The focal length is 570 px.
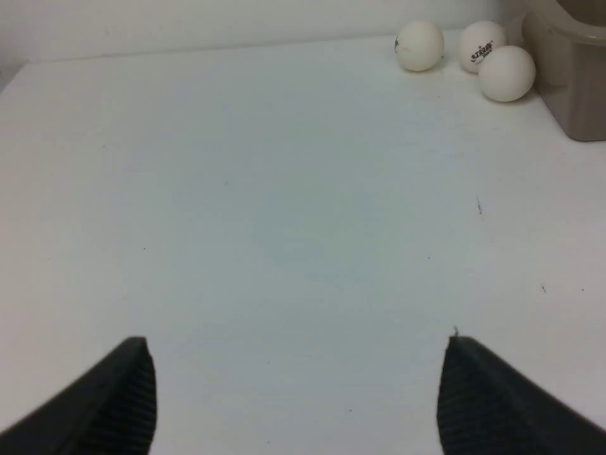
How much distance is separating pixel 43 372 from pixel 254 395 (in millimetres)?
105

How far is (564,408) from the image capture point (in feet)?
0.290

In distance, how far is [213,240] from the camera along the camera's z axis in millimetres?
341

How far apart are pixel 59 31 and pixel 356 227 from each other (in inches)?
14.91

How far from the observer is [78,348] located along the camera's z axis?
0.284m

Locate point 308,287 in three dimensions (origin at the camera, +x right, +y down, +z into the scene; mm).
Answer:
(3, 32, 308)

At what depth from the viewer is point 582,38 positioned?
33.0 cm

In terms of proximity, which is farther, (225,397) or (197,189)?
(197,189)

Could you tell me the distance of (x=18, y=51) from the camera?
1.816 ft

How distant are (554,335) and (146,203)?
0.828 feet

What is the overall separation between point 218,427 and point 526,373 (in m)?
0.139

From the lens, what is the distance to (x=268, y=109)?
0.461m

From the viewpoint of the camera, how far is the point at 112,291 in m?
0.314

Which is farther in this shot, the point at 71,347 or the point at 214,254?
the point at 214,254

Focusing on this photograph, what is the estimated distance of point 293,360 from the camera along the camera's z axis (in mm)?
272

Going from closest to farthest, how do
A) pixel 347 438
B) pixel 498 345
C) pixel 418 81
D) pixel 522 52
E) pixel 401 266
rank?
1. pixel 347 438
2. pixel 498 345
3. pixel 401 266
4. pixel 522 52
5. pixel 418 81

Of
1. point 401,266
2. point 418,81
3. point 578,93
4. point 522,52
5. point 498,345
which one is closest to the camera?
point 498,345

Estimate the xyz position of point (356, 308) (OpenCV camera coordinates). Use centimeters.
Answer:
(2.8, 4.2, 29.5)

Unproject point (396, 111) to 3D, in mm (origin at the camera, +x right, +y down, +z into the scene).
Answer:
(72, -90, 446)

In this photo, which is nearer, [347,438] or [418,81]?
[347,438]

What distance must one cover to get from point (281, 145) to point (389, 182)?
8.9 centimetres

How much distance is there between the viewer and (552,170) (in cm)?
37.5

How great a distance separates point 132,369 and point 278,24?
496 millimetres
